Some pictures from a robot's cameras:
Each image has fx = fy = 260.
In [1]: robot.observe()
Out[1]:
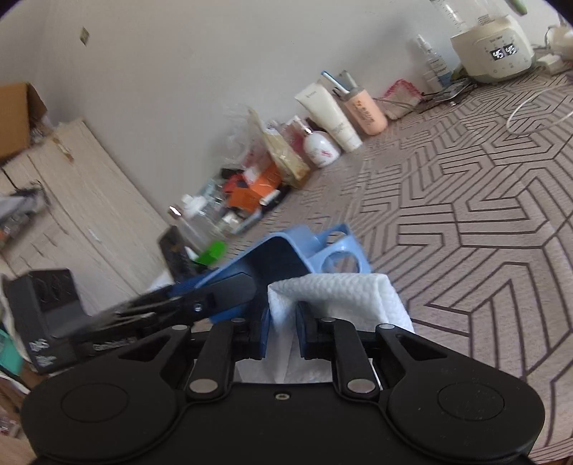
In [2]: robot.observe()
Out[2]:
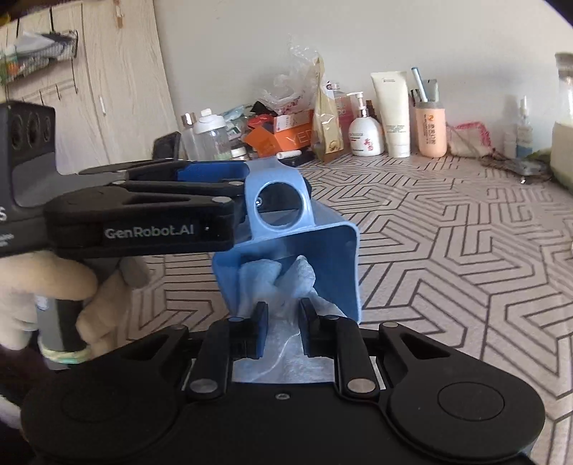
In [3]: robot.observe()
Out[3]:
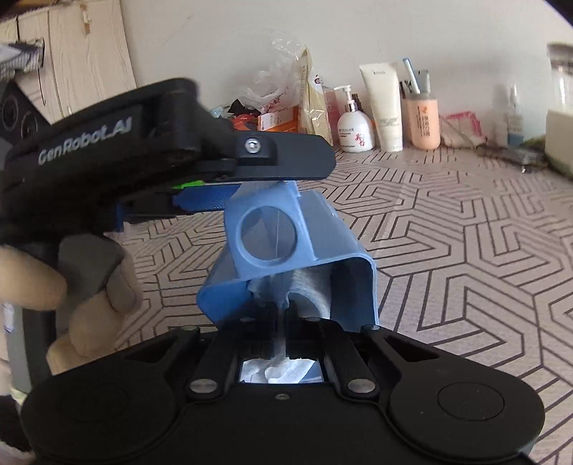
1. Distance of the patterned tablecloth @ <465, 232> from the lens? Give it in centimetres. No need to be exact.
20 centimetres.
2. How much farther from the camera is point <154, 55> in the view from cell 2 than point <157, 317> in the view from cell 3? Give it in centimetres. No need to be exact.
68 centimetres.
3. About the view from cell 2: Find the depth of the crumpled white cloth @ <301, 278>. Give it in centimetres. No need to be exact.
13 centimetres.
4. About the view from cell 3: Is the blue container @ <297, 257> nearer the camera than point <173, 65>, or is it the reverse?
The blue container @ <297, 257>.
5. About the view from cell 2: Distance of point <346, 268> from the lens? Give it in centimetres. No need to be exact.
14 centimetres.
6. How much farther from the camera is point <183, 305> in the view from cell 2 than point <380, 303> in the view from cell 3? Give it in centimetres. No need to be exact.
5 centimetres.
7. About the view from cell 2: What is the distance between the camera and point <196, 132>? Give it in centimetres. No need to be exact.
58 centimetres.
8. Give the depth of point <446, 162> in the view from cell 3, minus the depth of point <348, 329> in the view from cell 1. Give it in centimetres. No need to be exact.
27 centimetres.
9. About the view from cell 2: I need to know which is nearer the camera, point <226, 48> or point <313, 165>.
Point <313, 165>.
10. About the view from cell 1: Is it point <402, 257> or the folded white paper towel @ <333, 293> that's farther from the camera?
Point <402, 257>.
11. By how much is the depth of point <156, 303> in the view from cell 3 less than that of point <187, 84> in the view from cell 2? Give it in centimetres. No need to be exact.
71 centimetres.
